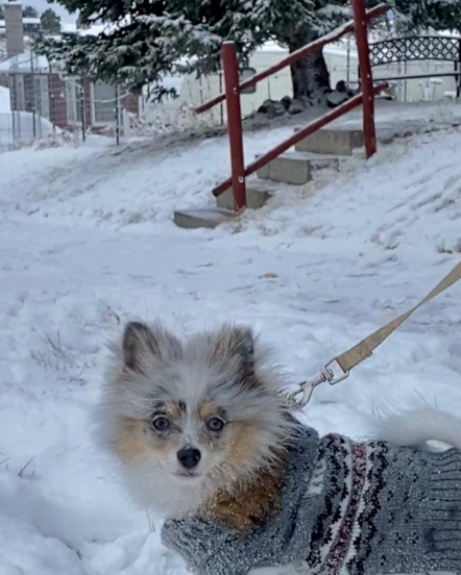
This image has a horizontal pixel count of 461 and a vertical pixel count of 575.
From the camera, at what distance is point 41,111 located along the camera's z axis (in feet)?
123

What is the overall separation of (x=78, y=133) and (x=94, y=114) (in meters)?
11.5

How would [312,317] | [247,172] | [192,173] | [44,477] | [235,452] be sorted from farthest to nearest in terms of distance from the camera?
[192,173]
[247,172]
[312,317]
[44,477]
[235,452]

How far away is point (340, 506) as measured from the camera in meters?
2.49

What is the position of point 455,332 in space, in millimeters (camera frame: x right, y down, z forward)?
(1440, 288, 5410)

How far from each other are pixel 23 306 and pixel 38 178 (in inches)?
398

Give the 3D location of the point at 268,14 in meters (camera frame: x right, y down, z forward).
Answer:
(0.59, -4.23, 12.77)

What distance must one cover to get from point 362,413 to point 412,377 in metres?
0.45

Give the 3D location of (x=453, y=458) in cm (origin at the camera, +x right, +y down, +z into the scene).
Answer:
(66, 51, 254)

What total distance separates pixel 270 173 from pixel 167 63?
13.1 ft

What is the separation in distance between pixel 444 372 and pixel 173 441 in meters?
2.50

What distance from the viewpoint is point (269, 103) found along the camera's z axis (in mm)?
15162

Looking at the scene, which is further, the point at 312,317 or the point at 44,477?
the point at 312,317

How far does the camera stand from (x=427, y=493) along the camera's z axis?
8.12ft

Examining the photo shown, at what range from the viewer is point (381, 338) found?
116 inches

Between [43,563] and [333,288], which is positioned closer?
[43,563]

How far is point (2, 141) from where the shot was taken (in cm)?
2668

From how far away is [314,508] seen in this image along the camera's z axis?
2491 millimetres

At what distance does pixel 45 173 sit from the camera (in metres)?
16.3

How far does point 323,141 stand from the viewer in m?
11.6

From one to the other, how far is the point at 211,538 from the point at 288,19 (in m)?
11.6

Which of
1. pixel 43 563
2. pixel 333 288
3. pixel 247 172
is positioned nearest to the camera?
pixel 43 563

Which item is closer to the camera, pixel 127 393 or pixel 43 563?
pixel 127 393
